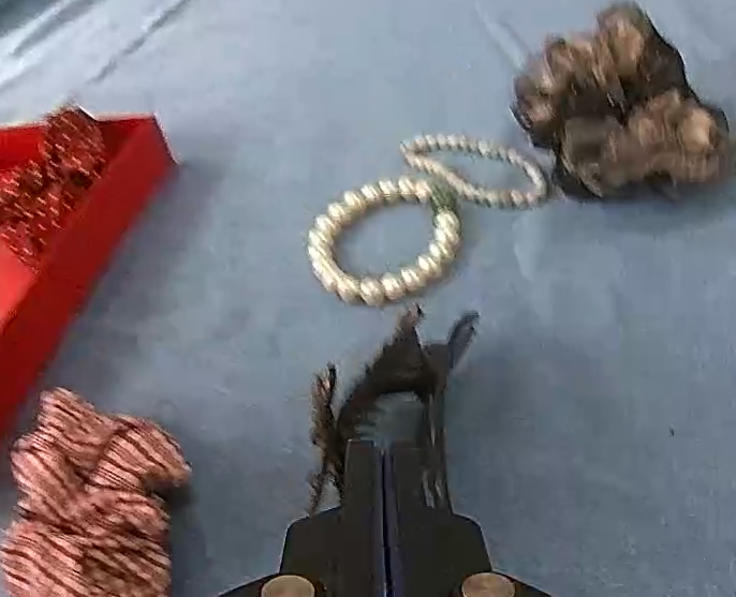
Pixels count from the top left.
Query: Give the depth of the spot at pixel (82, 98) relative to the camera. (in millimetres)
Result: Maybe 465 millimetres.
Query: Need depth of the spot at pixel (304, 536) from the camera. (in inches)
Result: Approximately 3.6 inches.
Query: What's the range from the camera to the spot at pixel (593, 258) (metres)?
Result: 0.260 metres from the camera.
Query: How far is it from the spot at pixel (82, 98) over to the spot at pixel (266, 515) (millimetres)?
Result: Around 388 millimetres.
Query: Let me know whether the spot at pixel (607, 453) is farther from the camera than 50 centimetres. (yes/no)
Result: No
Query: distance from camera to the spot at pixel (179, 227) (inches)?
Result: Its depth is about 13.1 inches.
